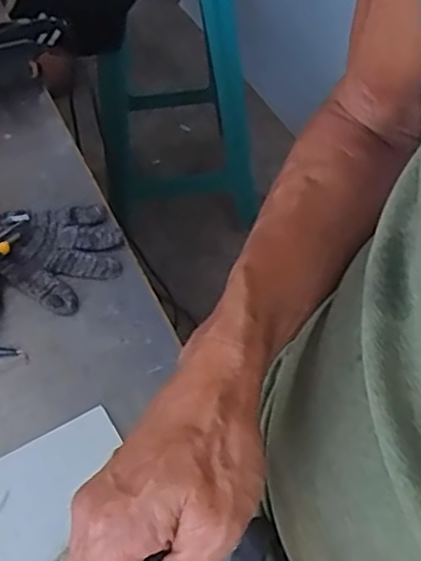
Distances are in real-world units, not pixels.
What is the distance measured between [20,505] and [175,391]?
0.294m

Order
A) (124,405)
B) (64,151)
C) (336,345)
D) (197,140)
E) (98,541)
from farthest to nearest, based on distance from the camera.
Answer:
(197,140) > (64,151) > (124,405) > (336,345) > (98,541)

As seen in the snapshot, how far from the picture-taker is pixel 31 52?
879mm

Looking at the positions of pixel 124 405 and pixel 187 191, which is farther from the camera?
pixel 187 191

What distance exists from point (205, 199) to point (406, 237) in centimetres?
140.5

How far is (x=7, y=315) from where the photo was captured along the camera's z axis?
2.129ft

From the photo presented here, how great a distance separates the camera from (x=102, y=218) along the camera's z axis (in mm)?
730

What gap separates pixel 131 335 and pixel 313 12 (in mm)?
1491

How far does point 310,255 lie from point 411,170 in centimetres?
7.0

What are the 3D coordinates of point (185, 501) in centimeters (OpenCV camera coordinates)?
(-1.0, 8.7, 27.1)

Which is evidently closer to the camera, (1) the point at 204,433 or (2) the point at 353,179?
(1) the point at 204,433

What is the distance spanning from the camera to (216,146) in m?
1.919

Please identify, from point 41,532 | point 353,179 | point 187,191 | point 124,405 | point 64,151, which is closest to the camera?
point 353,179

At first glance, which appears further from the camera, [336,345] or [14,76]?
[14,76]

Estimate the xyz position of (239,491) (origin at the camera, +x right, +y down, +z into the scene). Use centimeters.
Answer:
(1.1, 8.5, 27.7)

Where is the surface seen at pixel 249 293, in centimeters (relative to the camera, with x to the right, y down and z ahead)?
(1.9, 0.6, 33.3)

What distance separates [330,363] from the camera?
1.136ft

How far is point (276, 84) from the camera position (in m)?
1.864

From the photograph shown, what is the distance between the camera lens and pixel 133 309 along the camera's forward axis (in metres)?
0.654

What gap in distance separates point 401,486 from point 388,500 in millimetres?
23

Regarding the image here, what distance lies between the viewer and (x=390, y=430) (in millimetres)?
283

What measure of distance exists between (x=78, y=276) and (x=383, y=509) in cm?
44.7

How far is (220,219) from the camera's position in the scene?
1.748m
